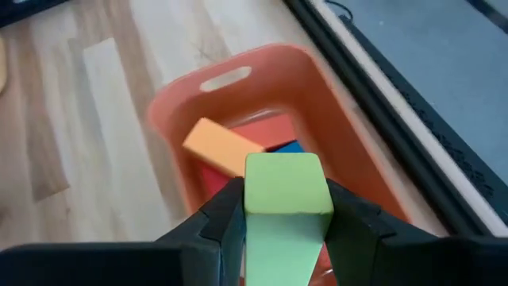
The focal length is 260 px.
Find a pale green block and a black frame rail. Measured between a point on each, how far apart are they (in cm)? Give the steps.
Pale green block: pixel (285, 191), depth: about 8.7 cm
Black frame rail: pixel (381, 103), depth: about 25.6 cm
Gap in the image plane: about 12.8 cm
Depth gap = 25.6 - 8.7 = 16.9 cm
Distance = sqrt(gap in the image plane^2 + depth gap^2) = sqrt(12.8^2 + 16.9^2) = 21.2 cm
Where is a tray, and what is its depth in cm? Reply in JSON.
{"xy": [238, 75], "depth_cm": 24.2}
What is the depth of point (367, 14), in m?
1.260
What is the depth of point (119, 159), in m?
0.281
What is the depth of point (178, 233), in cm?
6.2
